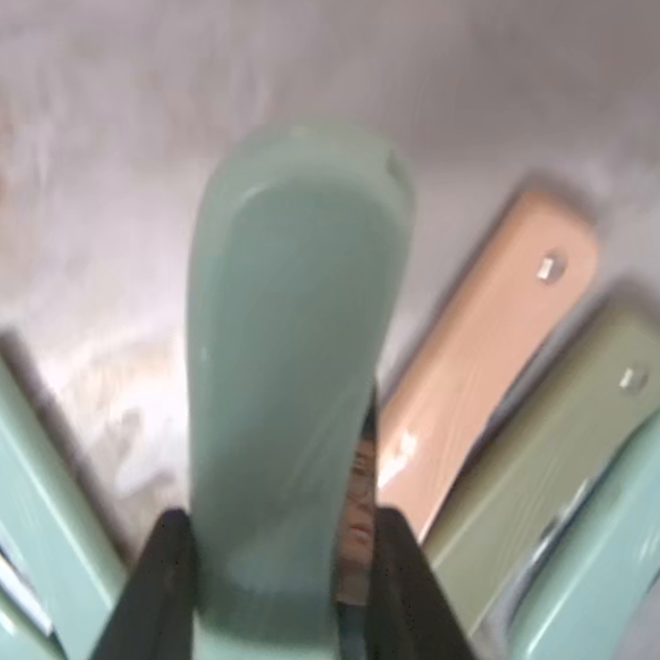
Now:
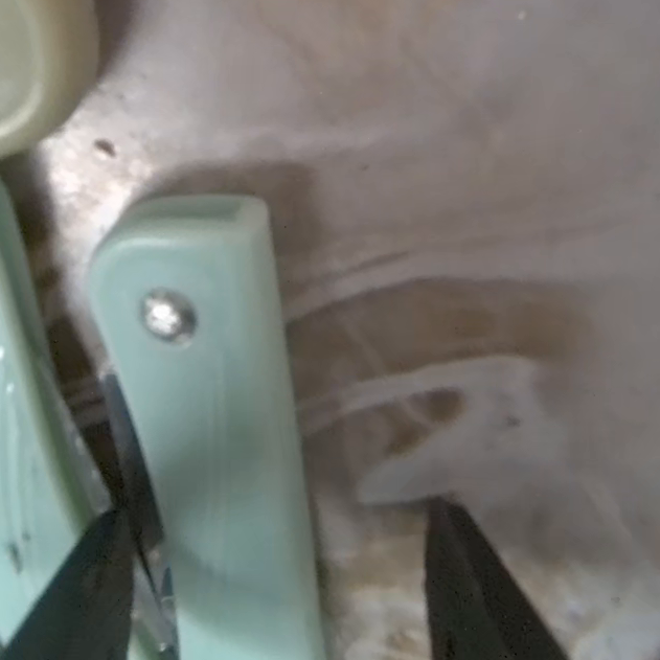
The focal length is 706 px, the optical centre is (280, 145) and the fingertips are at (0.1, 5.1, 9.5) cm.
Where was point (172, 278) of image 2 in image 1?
out of view
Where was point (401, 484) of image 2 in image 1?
[136, 471]
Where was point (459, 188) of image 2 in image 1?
[81, 307]
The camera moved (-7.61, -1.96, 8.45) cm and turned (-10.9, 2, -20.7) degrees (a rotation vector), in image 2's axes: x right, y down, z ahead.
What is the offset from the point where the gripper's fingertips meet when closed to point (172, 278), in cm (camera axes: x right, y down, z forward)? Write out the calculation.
In image 1: out of view, so can't triangulate
Depth by eye ≈ 7.8 cm
Right of the camera = (x − centre x) × depth / focal length = (172 − 280) × 7.8 / 706 = -1.2 cm
Down from the camera = (y − centre y) × depth / focal length = (278 − 145) × 7.8 / 706 = 1.5 cm
Offset = (right, down, depth) − fingertips = (-1.2, 1.5, 7.8) − (0.1, 5.1, 9.5) = (-1.3, -3.6, -1.7) cm
Between the fingers? no
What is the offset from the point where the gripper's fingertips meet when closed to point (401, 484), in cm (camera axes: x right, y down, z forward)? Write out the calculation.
In image 1: (136, 471)
Lens distortion: small
With the camera's turn undone = (136, 471) rotated by (10.9, -2, 20.7) degrees = (42, 254)
Parallax in x = 42 − 401 = -359 px
Pixels from centre = 42 − 280 = -238 px
Depth = (focal length × move right − pixels from centre × move ahead) / parallax = (706 × (-7.61) − (-238) × 8.45) / (-359) = (-5372.66 − (-2011.1)) / (-359) = -3361.56 / (-359) = 9.4 cm
Right of the camera ≈ 1.6 cm
Down from the camera ≈ 4.2 cm
Offset = (right, down, depth) − fingertips = (1.6, 4.2, 9.4) − (0.1, 5.1, 9.5) = (1.5, -0.9, -0.1) cm
Between the fingers? yes
